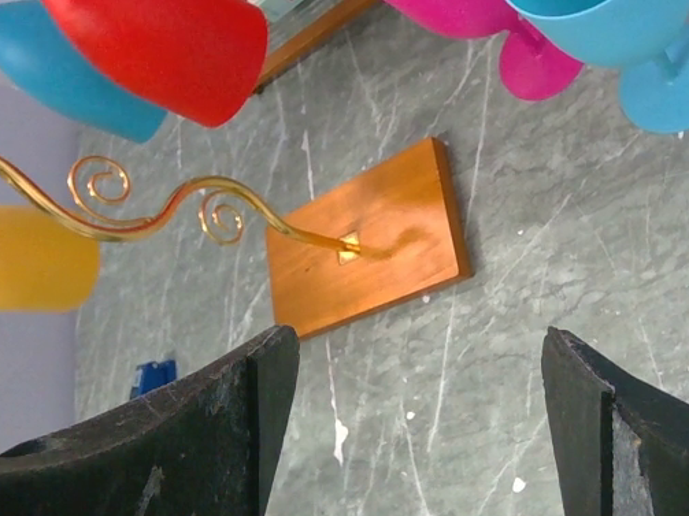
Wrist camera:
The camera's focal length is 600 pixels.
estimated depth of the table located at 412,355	48.1cm
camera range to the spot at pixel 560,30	25.6cm
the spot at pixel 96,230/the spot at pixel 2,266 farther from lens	the spot at pixel 2,266
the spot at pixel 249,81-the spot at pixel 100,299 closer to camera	the spot at pixel 249,81
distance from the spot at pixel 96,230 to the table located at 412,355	24.6cm
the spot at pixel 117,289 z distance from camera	84.4cm
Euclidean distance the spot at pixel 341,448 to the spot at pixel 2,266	28.9cm
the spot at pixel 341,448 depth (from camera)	52.2cm
